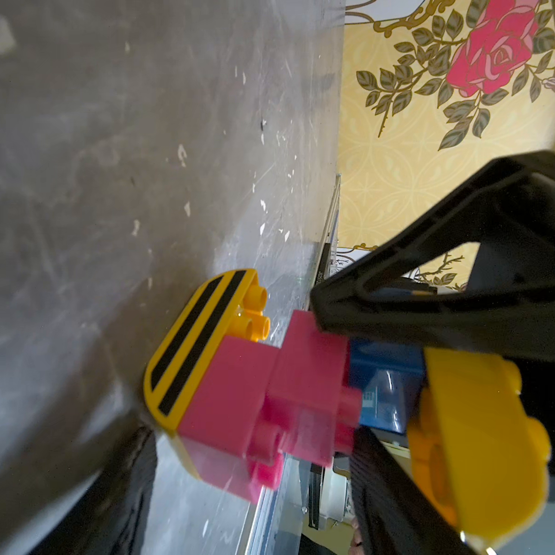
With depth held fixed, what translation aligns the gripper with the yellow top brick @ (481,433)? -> Right 5.8 centimeters; up 2.0 centimeters
